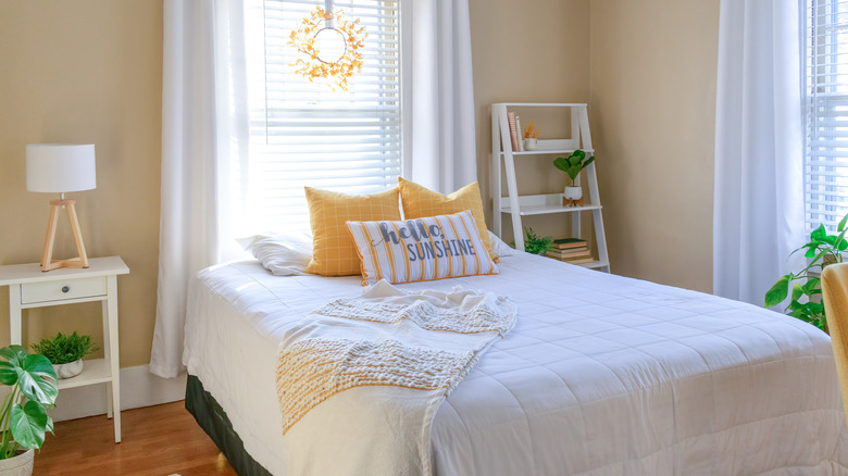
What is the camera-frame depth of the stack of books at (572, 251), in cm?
434.4
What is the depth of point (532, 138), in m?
4.324
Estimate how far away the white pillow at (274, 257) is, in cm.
335.5
